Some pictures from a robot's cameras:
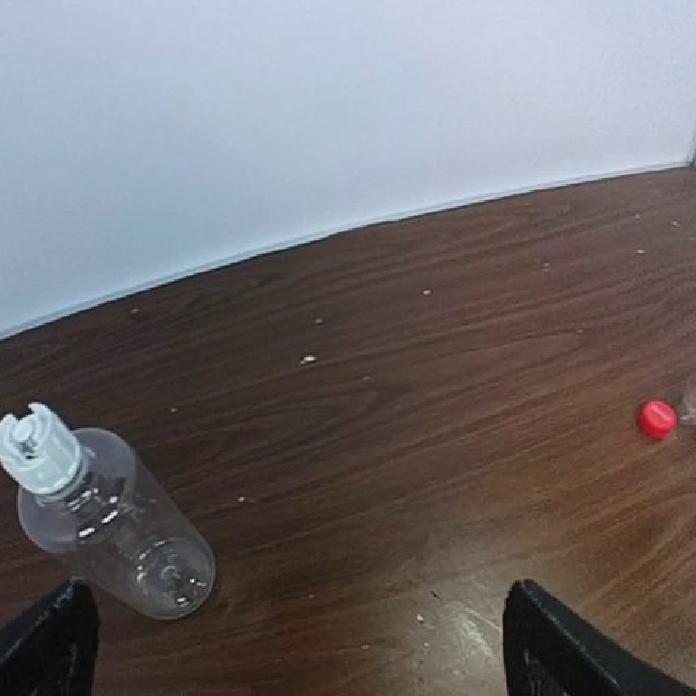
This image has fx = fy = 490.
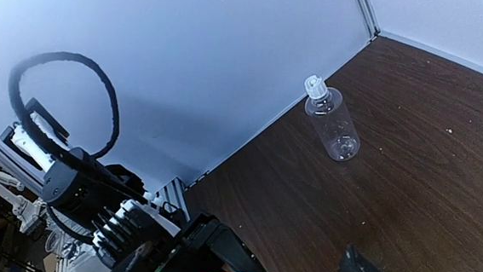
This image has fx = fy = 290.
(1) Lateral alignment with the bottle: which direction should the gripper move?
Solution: right
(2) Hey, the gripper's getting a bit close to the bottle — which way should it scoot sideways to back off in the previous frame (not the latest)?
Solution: right
